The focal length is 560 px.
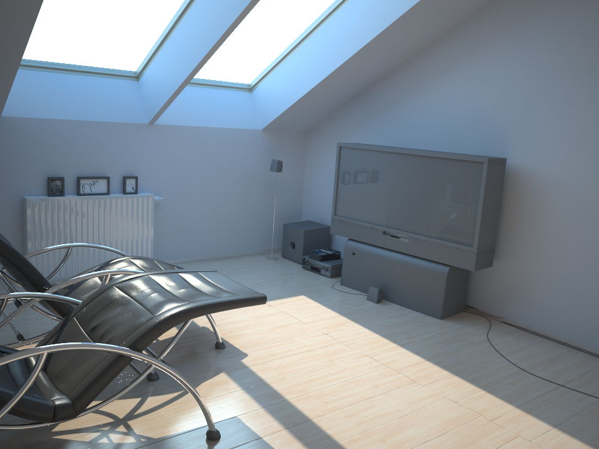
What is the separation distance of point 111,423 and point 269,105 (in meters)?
4.20

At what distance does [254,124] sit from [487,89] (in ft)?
8.82

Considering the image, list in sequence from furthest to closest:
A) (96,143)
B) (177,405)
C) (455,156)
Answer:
(96,143)
(455,156)
(177,405)

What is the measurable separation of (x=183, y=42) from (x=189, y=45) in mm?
113

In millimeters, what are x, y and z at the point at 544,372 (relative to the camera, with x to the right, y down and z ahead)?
(1734, 1052, 3920)

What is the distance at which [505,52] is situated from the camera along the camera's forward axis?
15.5ft

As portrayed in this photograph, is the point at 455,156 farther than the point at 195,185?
No

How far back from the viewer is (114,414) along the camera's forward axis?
3042 millimetres

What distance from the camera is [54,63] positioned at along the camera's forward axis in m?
5.27

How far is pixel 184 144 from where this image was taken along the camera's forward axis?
19.5ft

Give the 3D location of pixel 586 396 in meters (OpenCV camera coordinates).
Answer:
(1.88, 1.12, 3.61)

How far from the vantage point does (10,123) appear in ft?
16.0

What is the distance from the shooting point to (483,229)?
4.62 metres

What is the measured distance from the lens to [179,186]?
599cm

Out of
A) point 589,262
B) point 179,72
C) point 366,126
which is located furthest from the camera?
point 366,126

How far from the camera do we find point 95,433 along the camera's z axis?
9.37ft

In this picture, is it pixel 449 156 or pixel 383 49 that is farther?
pixel 383 49

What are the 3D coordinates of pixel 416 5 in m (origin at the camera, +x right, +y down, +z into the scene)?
(0.99, -1.83, 4.64)

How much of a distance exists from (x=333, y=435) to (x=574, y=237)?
264cm

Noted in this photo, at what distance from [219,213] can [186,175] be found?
62cm

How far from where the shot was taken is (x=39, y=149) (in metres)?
5.08

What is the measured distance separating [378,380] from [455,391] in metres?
0.49
